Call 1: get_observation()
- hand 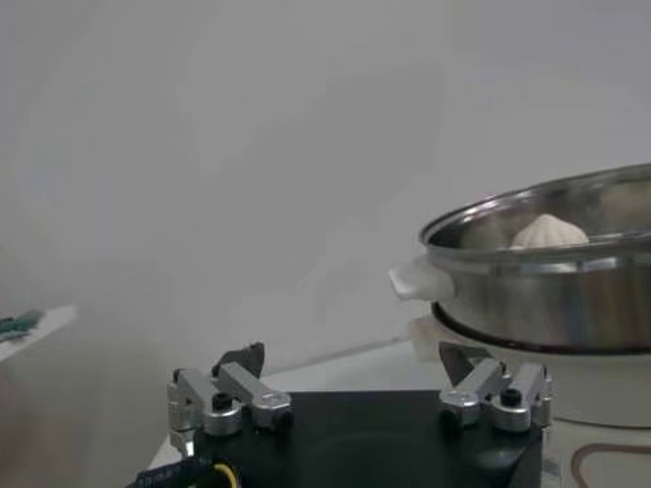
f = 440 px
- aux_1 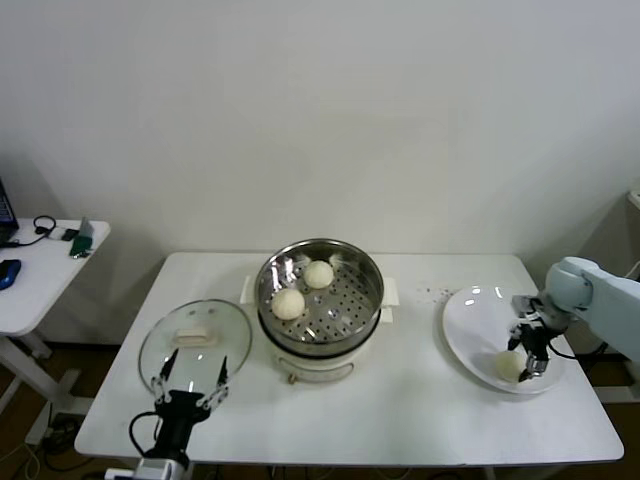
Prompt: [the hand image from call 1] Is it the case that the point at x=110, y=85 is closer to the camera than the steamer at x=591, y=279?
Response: no

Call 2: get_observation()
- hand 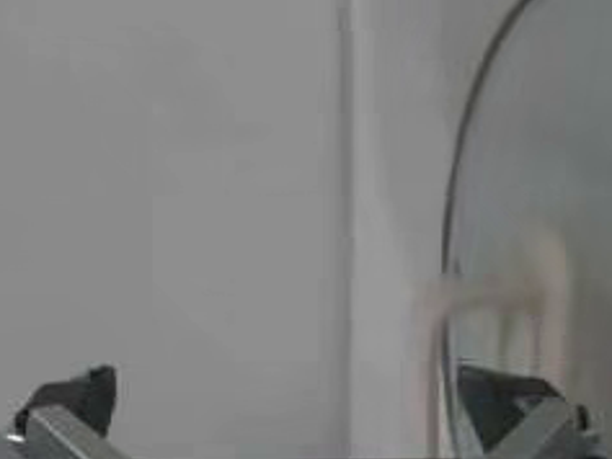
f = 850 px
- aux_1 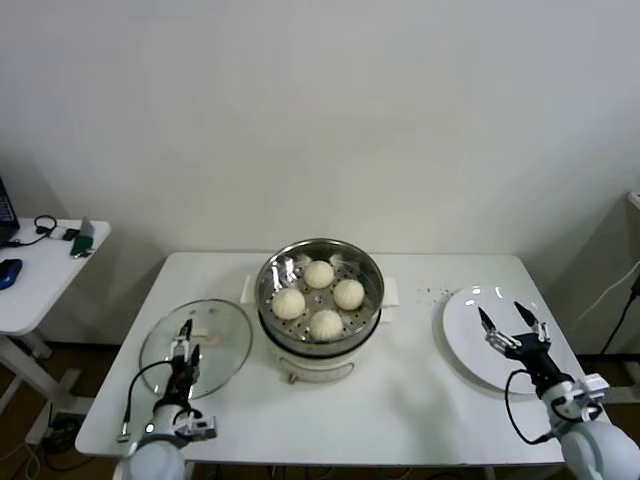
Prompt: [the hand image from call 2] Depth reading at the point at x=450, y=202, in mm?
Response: 425

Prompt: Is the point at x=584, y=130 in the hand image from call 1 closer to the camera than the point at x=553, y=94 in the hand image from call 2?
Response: no

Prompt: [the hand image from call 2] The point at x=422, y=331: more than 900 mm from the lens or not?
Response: no

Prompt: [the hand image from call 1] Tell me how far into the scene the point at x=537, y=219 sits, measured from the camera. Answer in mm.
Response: 453

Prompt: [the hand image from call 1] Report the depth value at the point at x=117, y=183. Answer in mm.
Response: 692

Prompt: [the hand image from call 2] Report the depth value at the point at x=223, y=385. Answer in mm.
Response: 645

